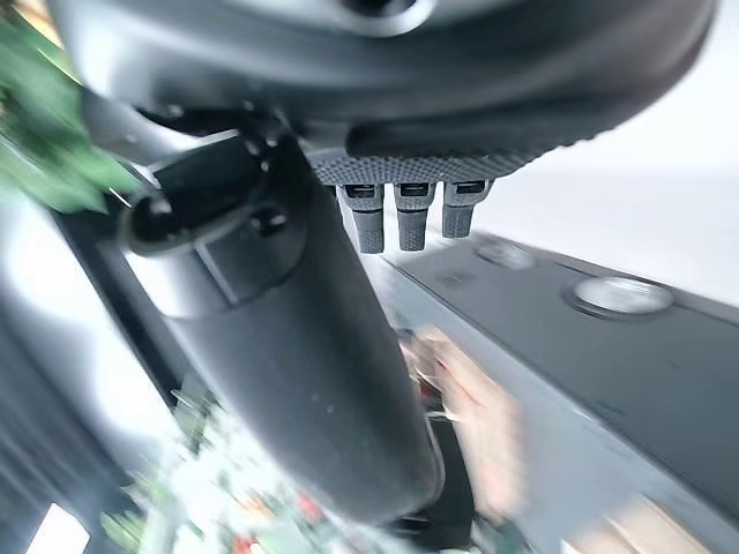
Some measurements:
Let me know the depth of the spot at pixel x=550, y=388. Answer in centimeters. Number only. 61.3
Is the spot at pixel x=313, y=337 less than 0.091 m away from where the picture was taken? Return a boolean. True
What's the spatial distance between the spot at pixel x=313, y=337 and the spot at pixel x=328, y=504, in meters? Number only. 0.051
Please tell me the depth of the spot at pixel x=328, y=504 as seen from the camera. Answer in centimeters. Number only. 8.5
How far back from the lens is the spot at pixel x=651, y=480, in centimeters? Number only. 43.9
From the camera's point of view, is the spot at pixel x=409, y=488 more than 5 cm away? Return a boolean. True
